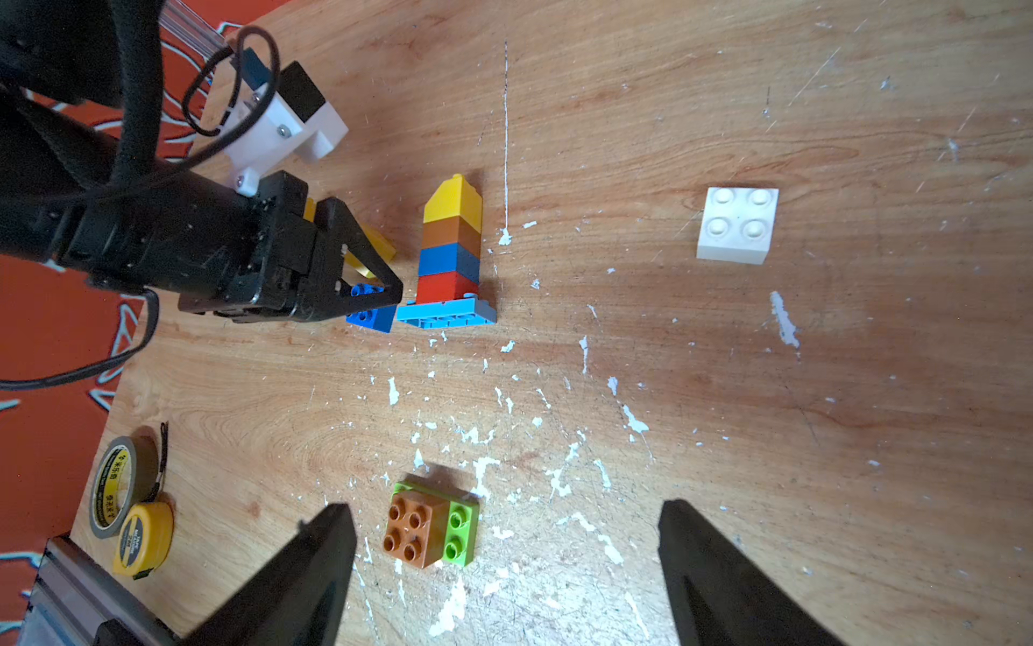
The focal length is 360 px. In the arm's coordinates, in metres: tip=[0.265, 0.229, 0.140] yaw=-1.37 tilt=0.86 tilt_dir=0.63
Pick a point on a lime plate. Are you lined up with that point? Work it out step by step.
Lime plate: at (459, 533)
Spot straight below the gripper: (605, 473)
Gap right in the picture: about -0.090 m
Gap up in the picture: about -0.036 m
Picture right, in the arm's axes = (cos(yaw), sin(yaw)) = (cos(-1.37), sin(-1.37)) = (0.199, -0.980)
Picture up, in the arm's axes = (-sin(yaw), cos(yaw)) = (0.980, 0.199)
Move = gap right * picture right + gap up * picture up = -0.090 * (0.199, -0.980) + (-0.036) * (0.980, 0.199) = (-0.053, 0.081) m
Target = tip + move = (0.265, 0.229) + (-0.053, 0.081) = (0.212, 0.310) m
Length of the move = sqrt((-0.053)^2 + 0.081^2) = 0.097 m
Lined up (within 0.02 m)? 0.097 >= 0.02, so no
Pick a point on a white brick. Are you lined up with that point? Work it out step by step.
White brick: at (737, 225)
Spot straight below the gripper: (605, 473)
Gap right in the picture: about 0.081 m
Gap up in the picture: about 0.117 m
Picture right, in the arm's axes = (cos(yaw), sin(yaw)) = (cos(-1.37), sin(-1.37)) = (0.199, -0.980)
Picture up, in the arm's axes = (-sin(yaw), cos(yaw)) = (0.980, 0.199)
Move = gap right * picture right + gap up * picture up = 0.081 * (0.199, -0.980) + 0.117 * (0.980, 0.199) = (0.131, -0.056) m
Target = tip + move = (0.265, 0.229) + (0.131, -0.056) = (0.396, 0.173) m
Length of the move = sqrt(0.131^2 + (-0.056)^2) = 0.142 m
Lined up (within 0.02 m)? 0.142 >= 0.02, so no
